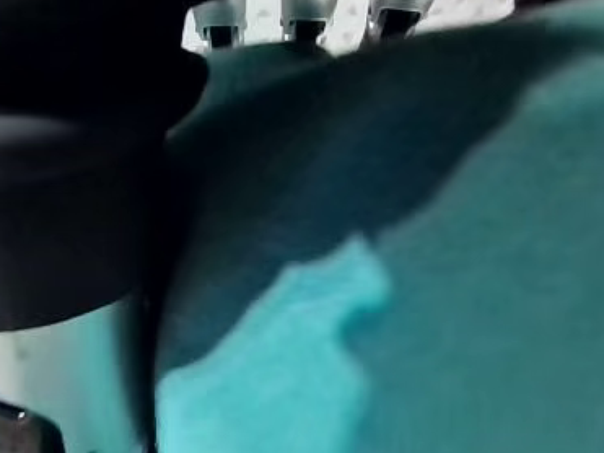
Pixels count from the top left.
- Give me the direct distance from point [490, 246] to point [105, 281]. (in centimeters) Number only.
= 5
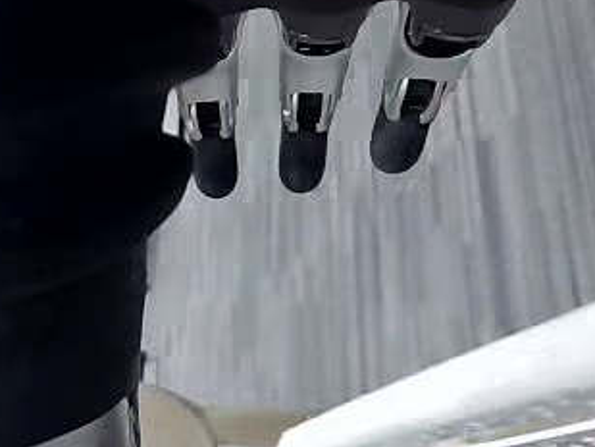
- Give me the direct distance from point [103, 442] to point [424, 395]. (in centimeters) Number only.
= 22
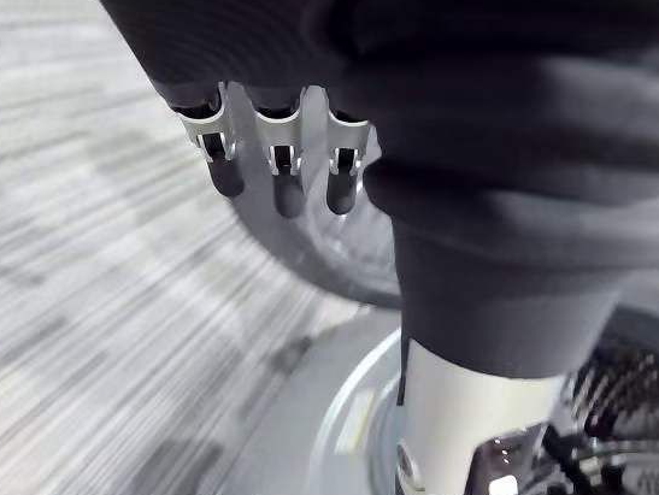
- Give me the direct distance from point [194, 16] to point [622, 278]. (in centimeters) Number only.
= 9
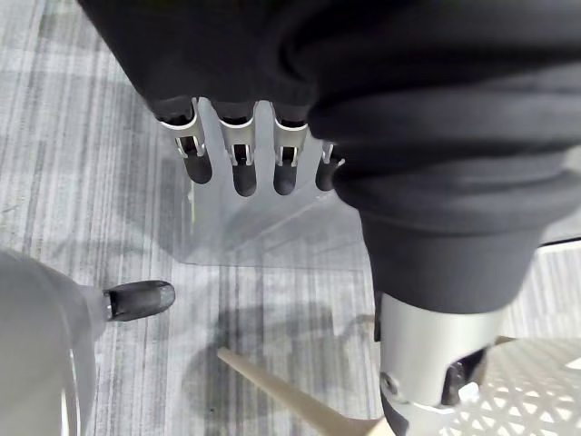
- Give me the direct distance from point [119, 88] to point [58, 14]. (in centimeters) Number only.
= 19
